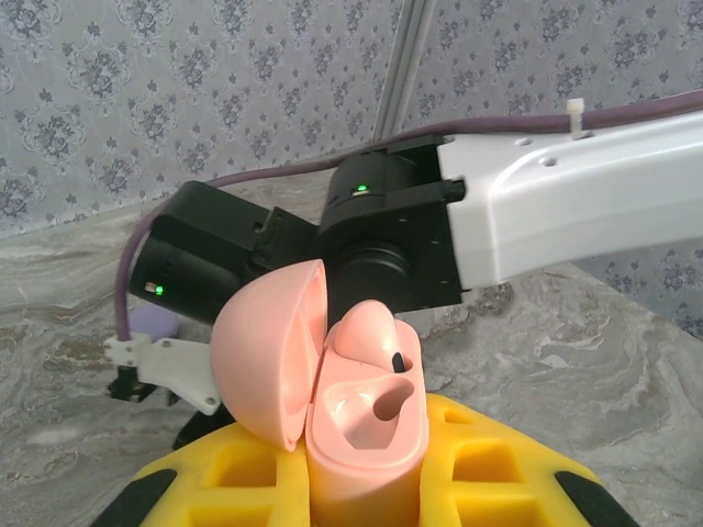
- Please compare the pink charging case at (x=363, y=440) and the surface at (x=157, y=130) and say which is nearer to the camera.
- The pink charging case at (x=363, y=440).
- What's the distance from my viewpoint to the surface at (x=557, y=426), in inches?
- I'd estimate 17.2 in.
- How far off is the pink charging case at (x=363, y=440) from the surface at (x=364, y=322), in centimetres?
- Best guess: 2.3 cm.
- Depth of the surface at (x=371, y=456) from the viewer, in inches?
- That's 2.5 in.
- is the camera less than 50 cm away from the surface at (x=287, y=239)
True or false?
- True
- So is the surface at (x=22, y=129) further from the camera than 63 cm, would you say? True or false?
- False
